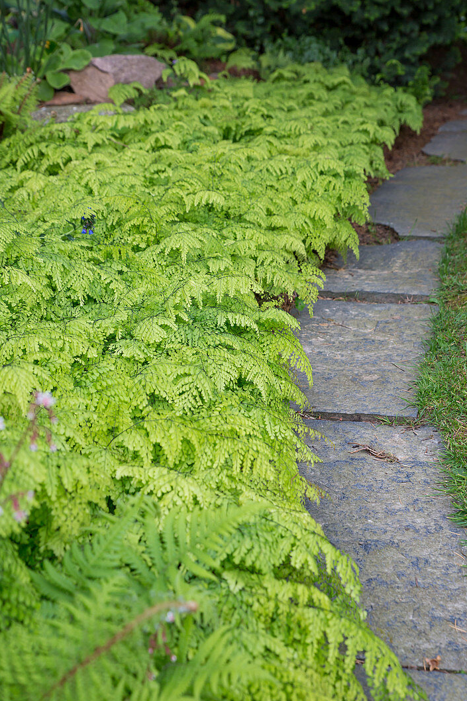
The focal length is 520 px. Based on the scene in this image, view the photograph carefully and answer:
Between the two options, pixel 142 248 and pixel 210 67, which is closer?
pixel 142 248

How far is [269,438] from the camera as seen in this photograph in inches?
84.8

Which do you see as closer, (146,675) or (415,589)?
(146,675)

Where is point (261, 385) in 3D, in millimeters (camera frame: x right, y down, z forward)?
(125, 152, 2274)

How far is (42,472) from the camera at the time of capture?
4.77 feet

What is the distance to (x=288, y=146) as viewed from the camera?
4400 millimetres

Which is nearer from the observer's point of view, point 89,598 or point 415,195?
point 89,598

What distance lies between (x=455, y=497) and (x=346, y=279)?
233cm

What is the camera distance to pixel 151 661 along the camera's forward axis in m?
1.27

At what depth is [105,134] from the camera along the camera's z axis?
438 cm

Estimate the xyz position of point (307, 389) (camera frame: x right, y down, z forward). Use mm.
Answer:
(429, 226, 3027)

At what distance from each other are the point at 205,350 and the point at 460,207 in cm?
420

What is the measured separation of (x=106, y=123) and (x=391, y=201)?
10.1 feet

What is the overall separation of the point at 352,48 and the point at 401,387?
8.64 meters

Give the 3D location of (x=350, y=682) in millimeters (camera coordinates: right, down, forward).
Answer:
(335, 949, 1489)

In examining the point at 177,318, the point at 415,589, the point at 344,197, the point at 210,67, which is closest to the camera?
the point at 415,589

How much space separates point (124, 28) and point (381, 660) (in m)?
7.81

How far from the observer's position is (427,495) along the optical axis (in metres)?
2.34

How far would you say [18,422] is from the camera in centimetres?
189

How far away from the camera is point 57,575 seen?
1.47m

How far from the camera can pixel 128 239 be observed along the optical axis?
119 inches

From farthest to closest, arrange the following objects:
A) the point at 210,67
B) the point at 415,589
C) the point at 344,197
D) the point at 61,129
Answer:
the point at 210,67, the point at 61,129, the point at 344,197, the point at 415,589

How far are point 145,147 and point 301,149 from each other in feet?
4.25
